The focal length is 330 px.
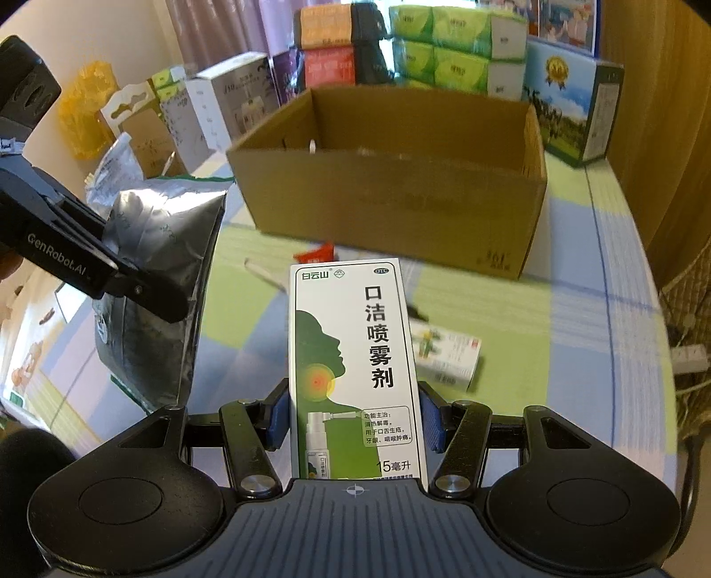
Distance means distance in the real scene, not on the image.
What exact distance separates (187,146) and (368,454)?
1379 mm

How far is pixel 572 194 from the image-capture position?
16.40 inches

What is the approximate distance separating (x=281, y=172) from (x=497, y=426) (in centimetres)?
33.0

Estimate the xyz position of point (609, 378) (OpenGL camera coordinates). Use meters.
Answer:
(0.249, -0.071, -0.252)

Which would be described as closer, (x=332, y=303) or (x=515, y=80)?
(x=332, y=303)

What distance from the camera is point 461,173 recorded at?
0.854ft

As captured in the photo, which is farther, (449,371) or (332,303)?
(449,371)

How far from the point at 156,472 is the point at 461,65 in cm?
59.9

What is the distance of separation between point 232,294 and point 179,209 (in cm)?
21.3

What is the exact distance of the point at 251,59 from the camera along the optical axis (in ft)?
1.607

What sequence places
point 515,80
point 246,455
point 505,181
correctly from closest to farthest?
point 246,455
point 505,181
point 515,80

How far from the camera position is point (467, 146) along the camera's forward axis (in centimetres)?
43.5

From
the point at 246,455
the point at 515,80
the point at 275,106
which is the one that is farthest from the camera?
the point at 275,106

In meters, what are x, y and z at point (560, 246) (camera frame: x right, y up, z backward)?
(0.258, 0.075, -0.358)

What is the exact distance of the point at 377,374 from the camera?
5.35 inches

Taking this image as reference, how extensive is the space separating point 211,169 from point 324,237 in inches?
14.56

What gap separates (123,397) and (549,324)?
1.558ft

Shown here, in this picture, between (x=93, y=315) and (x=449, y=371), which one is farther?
(x=93, y=315)

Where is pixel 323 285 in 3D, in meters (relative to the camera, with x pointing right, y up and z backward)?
(-0.015, 0.010, -0.153)

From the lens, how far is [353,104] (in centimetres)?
44.5

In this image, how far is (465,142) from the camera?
1.408 ft

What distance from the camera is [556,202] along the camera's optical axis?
408mm

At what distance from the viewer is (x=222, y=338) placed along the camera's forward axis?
1.122 feet
